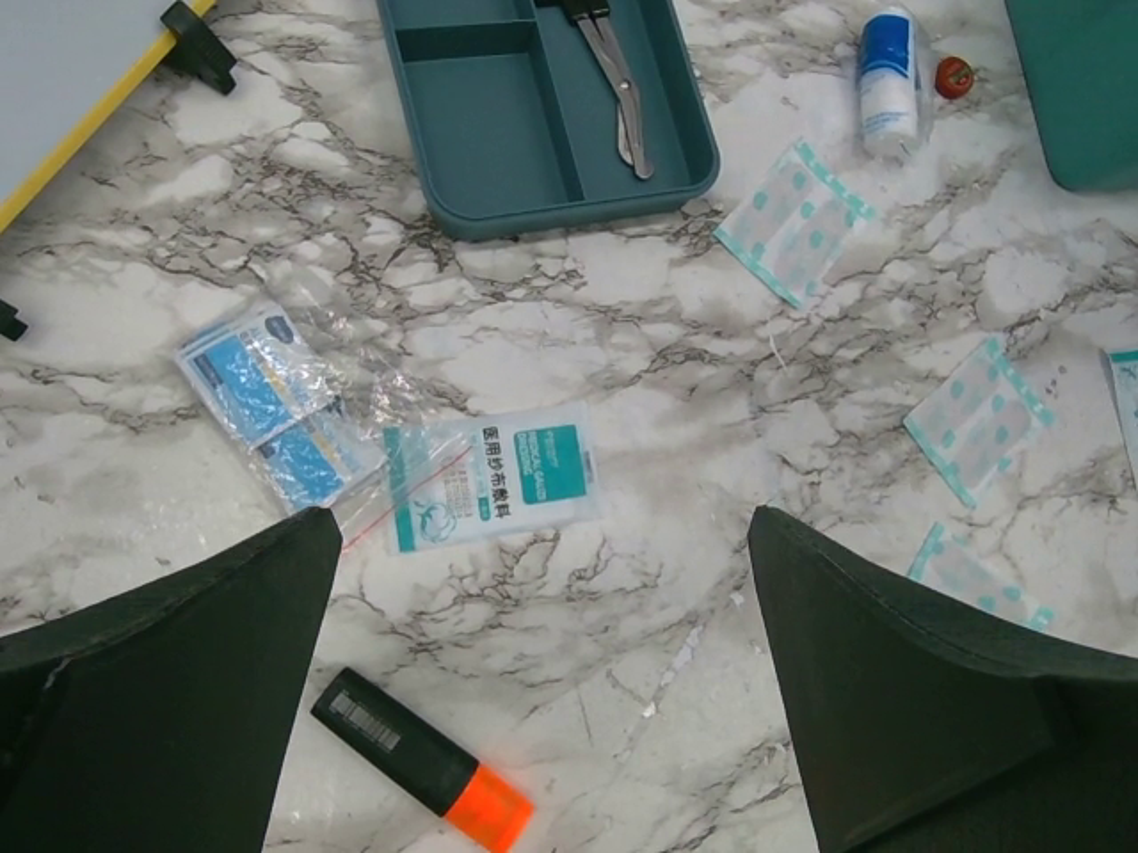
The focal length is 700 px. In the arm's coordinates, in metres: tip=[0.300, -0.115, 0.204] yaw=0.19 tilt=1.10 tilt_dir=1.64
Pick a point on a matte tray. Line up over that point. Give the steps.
Matte tray: pixel (504, 89)
Where the gripper would land: (466, 558)
Offset right in the image ≈ 0.010 m
Offset up in the image ≈ 0.248 m
Image right, in the arm's axes = (cos(yaw), sin(yaw)) = (cos(0.19), sin(0.19)) = (0.982, 0.189)
Image up, in the arm's axes = (-sin(yaw), cos(yaw)) = (-0.189, 0.982)
Move = offset right × image right + offset up × image up = 0.010 × (0.982, 0.189) + 0.248 × (-0.189, 0.982) = (-0.037, 0.245) m
New position = tip + move = (0.300, -0.115) + (-0.037, 0.245) = (0.263, 0.130) m
Length of the move = √((-0.037)² + 0.245²) = 0.248 m
Lined up before moving (within 0.02 m)? 0.248 ≥ 0.02, so no
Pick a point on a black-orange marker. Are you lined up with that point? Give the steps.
Black-orange marker: pixel (424, 763)
Where the gripper would land: (466, 558)
Offset right in the image ≈ -0.017 m
Offset up in the image ≈ -0.087 m
Image right, in the arm's axes = (cos(yaw), sin(yaw)) = (cos(0.19), sin(0.19)) = (0.982, 0.189)
Image up, in the arm's axes = (-sin(yaw), cos(yaw)) = (-0.189, 0.982)
Move = offset right × image right + offset up × image up = -0.017 × (0.982, 0.189) + (-0.087) × (-0.189, 0.982) = (0.000, -0.089) m
New position = tip + move = (0.300, -0.115) + (0.000, -0.089) = (0.300, -0.204) m
Length of the move = √(0.000² + (-0.089)²) = 0.089 m
Lined up (within 0.02 m)? 0.089 ≥ 0.02, so no
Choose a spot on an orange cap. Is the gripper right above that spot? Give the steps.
Orange cap: pixel (491, 813)
Where the gripper would land: (466, 558)
Offset right in the image ≈ 0.013 m
Offset up in the image ≈ -0.109 m
Image right, in the arm's axes = (cos(yaw), sin(yaw)) = (cos(0.19), sin(0.19)) = (0.982, 0.189)
Image up, in the arm's axes = (-sin(yaw), cos(yaw)) = (-0.189, 0.982)
Move = offset right × image right + offset up × image up = 0.013 × (0.982, 0.189) + (-0.109) × (-0.189, 0.982) = (0.033, -0.105) m
New position = tip + move = (0.300, -0.115) + (0.033, -0.105) = (0.333, -0.220) m
Length of the move = √(0.033² + (-0.105)²) = 0.110 m
Lined up (within 0.02 m)? 0.110 ≥ 0.02, so no
